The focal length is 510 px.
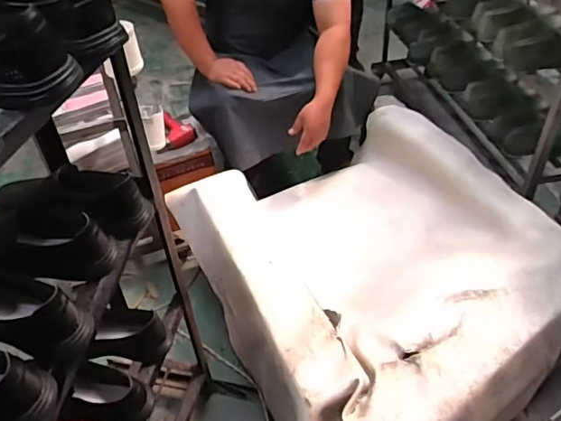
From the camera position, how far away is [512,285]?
3.735 feet

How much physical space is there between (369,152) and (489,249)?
1.886ft

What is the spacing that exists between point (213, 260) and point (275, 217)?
212 millimetres

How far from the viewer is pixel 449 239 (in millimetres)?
1307

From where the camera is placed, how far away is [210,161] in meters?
1.59

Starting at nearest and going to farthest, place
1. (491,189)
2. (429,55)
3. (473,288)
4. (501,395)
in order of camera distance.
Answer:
(501,395)
(473,288)
(491,189)
(429,55)

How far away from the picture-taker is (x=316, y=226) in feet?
4.59

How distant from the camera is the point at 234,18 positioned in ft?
5.21

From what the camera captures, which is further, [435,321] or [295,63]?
[295,63]

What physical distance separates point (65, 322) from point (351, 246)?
0.85 meters

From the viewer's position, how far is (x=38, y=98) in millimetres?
533

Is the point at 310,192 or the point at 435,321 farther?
the point at 310,192

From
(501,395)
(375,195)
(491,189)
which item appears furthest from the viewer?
(375,195)

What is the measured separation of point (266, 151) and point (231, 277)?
1.628ft

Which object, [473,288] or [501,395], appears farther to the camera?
[473,288]

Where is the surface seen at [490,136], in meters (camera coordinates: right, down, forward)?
(0.628, -0.220, 1.558)

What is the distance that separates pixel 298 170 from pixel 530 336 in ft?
3.46

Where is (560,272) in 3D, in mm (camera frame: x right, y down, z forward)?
(615, 136, 1157)

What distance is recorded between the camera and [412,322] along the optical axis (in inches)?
42.23

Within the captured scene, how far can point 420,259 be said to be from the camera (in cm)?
129.6

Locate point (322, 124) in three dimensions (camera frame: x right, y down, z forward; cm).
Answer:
(11.9, -24.3, 143.8)

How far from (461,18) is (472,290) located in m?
0.92

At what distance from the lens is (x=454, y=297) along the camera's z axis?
1102 millimetres
